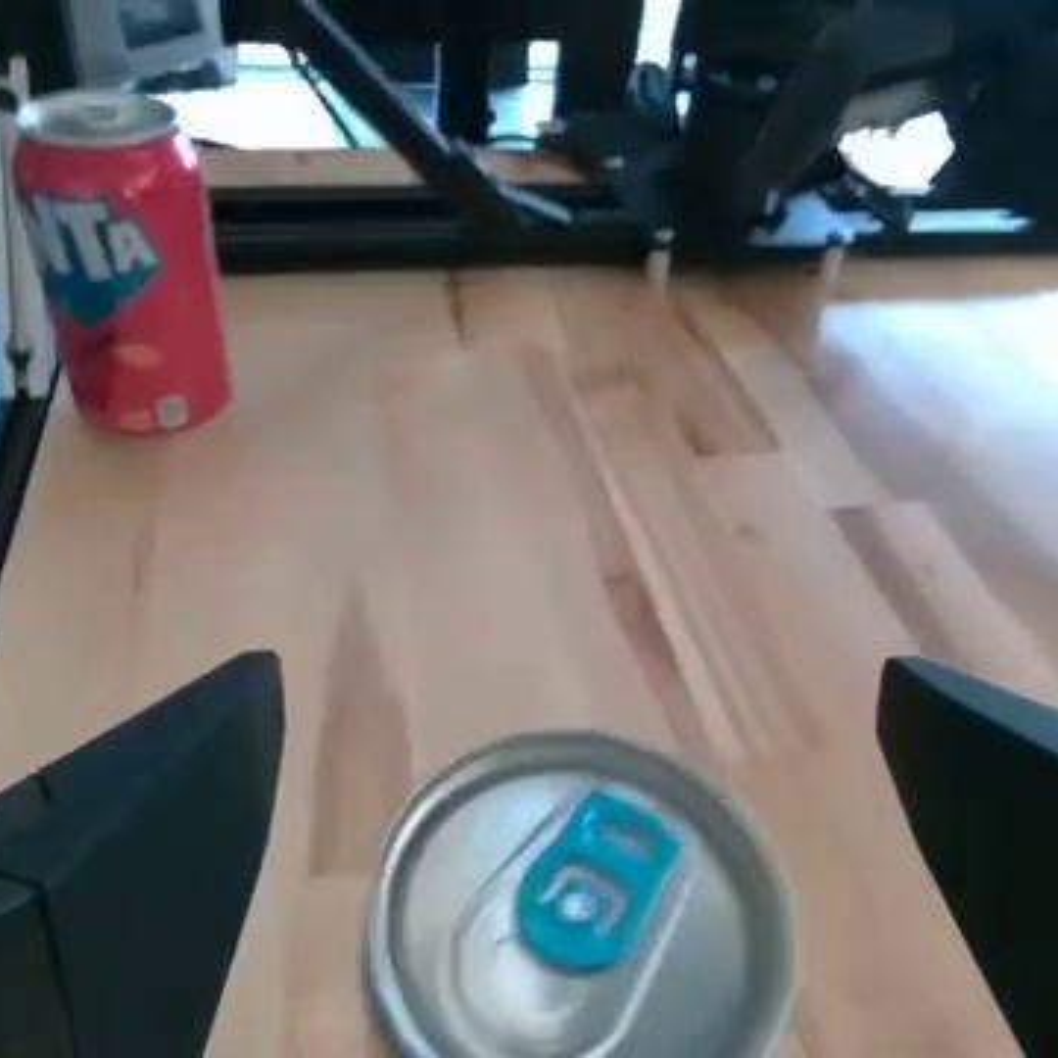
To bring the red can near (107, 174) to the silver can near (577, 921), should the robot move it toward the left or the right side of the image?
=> right
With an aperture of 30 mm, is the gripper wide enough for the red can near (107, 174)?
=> no
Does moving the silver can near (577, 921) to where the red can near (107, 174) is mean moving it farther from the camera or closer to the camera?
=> farther
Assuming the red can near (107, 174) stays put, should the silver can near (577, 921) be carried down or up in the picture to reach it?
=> up
